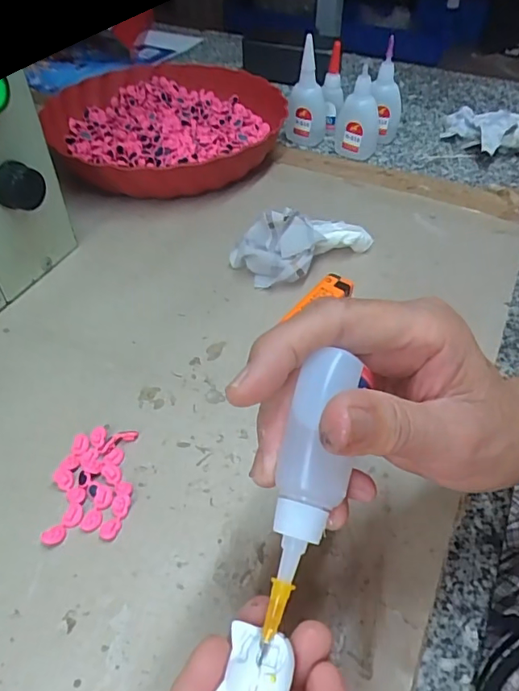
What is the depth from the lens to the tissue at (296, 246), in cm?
40.1
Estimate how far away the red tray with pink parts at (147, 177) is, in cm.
52.8
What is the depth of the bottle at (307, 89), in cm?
53.0
